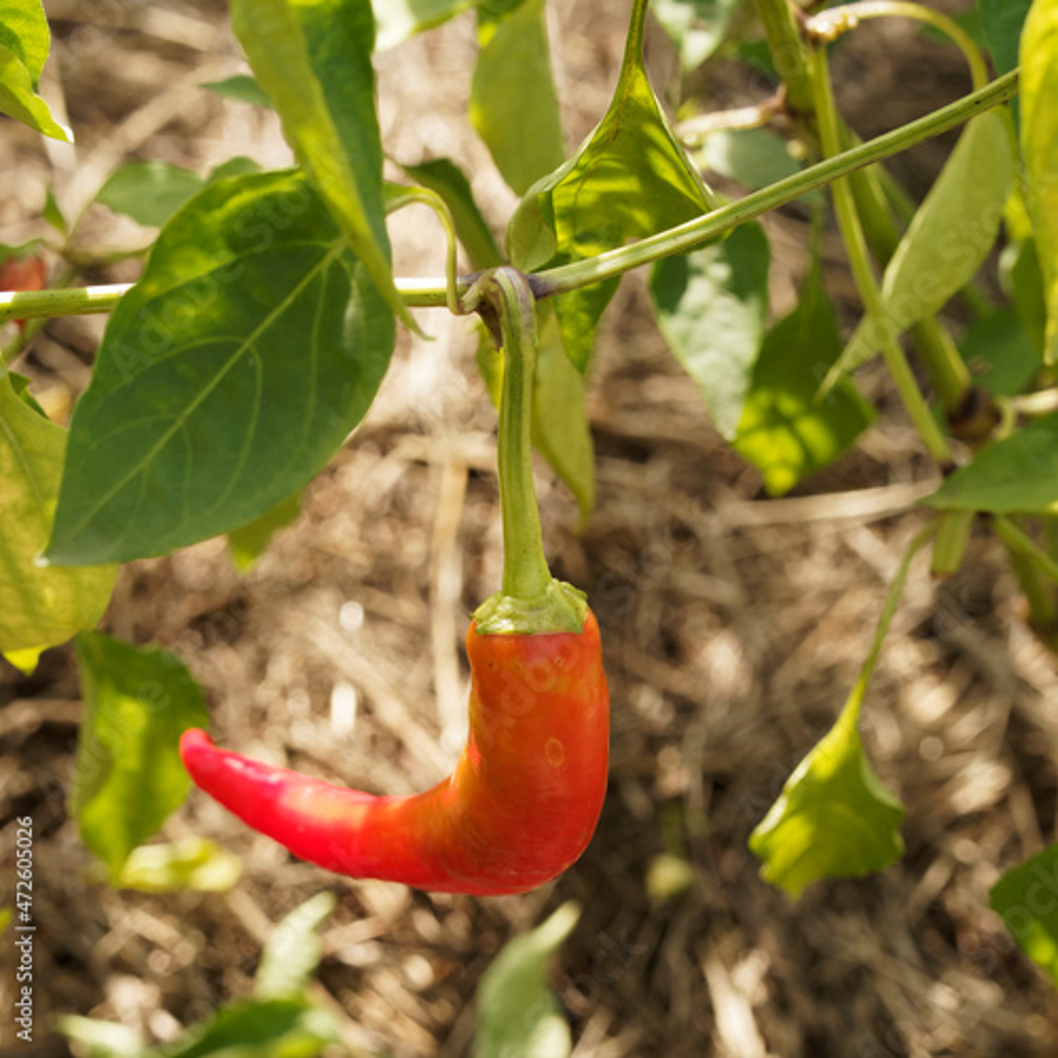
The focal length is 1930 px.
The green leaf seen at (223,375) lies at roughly 12.4 in from the camera.
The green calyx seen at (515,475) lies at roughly 11.9 in from the camera.
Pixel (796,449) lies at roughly 19.5 in from the camera.
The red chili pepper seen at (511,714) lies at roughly 12.7 in from the camera.
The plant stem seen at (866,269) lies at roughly 15.5 in from the camera.
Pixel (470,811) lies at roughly 13.5 in from the camera.
